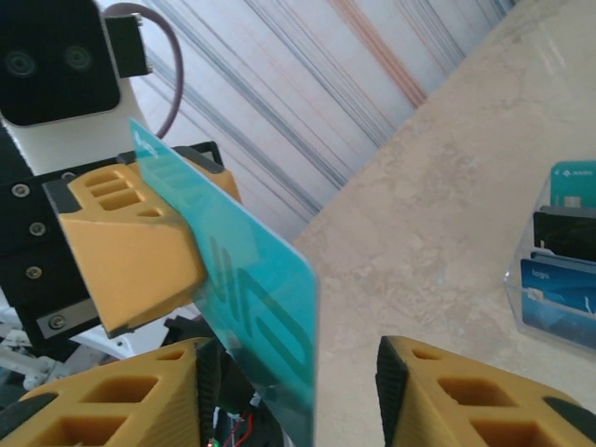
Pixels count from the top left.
A hand sweeping in sideways from the right side of the frame would come level with which one first, the blue card at [559, 291] or the teal card at [251, 307]?
Options: the blue card | the teal card
Answer: the blue card
Does moving the blue card at [559, 291] a short way to the left in the image take it farther from the teal card at [251, 307]?
Options: yes | no
Answer: no
If the arm drove the camera straight at either of the black card at [566, 233] or the teal card at [251, 307] at the same speed, which would leave more time to stop before impact?
Options: the teal card | the black card
Answer: the black card
